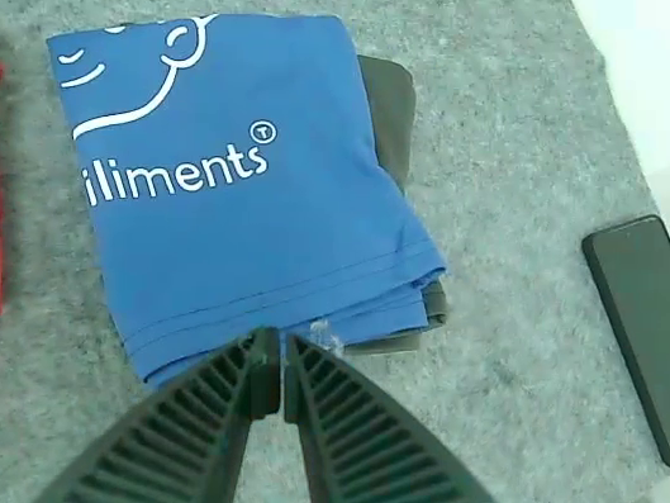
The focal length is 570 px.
- Is the surface at (469, 120) nearer than 80 cm to the camera or not? Return a boolean.
- true
- which is deeper the surface at (99, 32) or the surface at (566, 470)
- the surface at (566, 470)
- Straight-line distance, the surface at (421, 412) to the surface at (630, 36) (cm)?
- 34.9 cm
- Tell me the distance between the camera and the surface at (361, 322). I need it in cm.
- 26.7 cm
- From the camera, how far is the surface at (421, 412) (cm)?
- 31.5 cm
- Compare the depth of the surface at (255, 119) and the surface at (630, 36). Which is farther?
- the surface at (630, 36)
